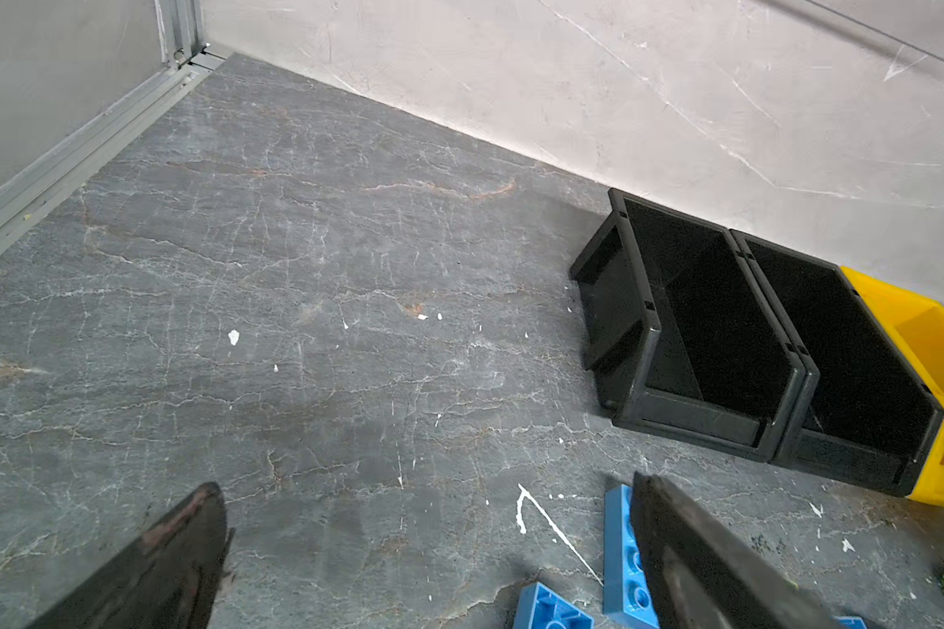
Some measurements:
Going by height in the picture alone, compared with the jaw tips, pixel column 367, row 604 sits lower.
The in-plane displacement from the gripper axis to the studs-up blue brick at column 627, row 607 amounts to 10 cm to the right and 16 cm down.
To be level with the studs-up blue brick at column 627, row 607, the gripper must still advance 6 cm.
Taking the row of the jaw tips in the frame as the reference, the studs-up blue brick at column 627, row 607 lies below it.
